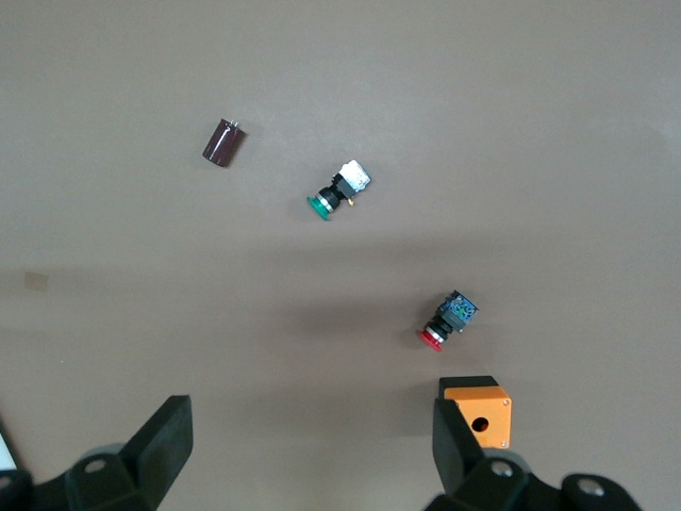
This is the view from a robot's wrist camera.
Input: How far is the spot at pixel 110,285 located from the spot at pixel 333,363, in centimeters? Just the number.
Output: 31.8
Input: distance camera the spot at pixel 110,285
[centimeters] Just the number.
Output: 54.7
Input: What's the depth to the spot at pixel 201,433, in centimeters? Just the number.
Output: 58.7
